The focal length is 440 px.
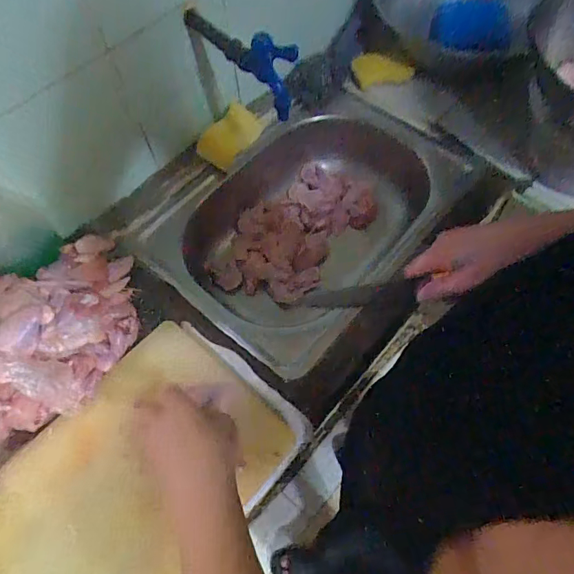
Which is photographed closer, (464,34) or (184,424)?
(184,424)

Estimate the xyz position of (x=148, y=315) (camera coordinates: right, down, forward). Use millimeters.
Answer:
(-196, 40, 627)

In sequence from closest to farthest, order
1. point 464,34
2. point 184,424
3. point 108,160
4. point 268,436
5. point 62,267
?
point 184,424 → point 268,436 → point 62,267 → point 108,160 → point 464,34

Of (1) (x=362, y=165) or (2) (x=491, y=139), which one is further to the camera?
(1) (x=362, y=165)

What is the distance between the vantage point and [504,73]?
2.330ft

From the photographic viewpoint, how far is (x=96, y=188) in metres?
0.751

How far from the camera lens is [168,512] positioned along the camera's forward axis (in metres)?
0.396

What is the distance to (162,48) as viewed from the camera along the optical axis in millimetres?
691

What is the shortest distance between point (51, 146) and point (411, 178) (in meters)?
0.637

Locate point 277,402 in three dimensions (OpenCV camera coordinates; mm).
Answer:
(-13, 152, 584)

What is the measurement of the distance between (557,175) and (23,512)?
886 mm

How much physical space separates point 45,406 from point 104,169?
0.380 metres

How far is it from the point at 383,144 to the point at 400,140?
3.8 cm

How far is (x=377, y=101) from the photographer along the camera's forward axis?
2.889ft

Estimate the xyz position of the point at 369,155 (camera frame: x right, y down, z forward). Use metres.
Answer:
(0.171, -0.271, 0.914)

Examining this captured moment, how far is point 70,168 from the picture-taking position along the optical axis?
0.700m

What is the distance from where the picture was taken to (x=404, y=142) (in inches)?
34.31

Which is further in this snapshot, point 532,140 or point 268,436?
point 532,140

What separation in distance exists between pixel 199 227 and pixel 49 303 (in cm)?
36.6

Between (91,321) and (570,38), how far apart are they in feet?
2.622

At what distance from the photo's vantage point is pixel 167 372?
60.0 centimetres

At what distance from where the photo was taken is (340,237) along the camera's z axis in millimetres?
870

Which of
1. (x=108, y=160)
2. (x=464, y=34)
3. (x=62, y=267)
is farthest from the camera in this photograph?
(x=464, y=34)
